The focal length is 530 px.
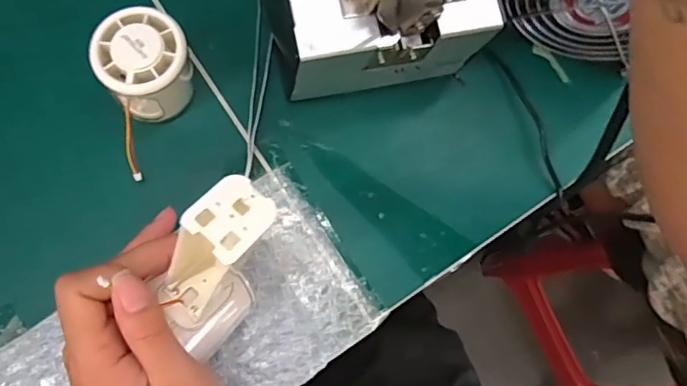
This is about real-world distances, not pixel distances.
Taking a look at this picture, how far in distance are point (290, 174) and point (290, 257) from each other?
56 mm

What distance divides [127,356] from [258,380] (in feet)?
0.33

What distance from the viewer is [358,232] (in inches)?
14.13

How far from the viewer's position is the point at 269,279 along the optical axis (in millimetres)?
340

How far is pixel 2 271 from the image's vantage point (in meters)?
0.32

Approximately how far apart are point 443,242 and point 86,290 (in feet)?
0.74

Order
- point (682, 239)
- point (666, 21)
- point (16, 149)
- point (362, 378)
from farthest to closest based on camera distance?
point (362, 378), point (16, 149), point (682, 239), point (666, 21)

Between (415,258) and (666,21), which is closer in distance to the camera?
(666,21)

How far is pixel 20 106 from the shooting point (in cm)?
34.0

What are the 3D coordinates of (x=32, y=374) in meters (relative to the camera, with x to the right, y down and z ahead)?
(-0.192, 0.112, 0.306)

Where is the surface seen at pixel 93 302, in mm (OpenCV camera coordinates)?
(-119, 52, 239)

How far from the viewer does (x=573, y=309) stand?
46.22 inches

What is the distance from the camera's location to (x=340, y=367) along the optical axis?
517mm

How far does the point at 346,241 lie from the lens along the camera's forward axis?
357 mm

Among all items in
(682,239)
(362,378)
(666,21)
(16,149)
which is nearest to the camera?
(666,21)

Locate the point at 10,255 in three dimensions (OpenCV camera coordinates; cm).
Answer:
(-22.3, 4.3, 32.7)

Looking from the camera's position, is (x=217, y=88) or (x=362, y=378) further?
(x=362, y=378)

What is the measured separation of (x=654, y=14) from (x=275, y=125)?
228 mm

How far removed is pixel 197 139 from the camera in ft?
1.17

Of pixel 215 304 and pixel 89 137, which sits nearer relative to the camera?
pixel 215 304

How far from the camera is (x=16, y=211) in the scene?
0.33 m

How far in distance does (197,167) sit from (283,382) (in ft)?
0.49

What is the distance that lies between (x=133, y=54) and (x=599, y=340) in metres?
1.13
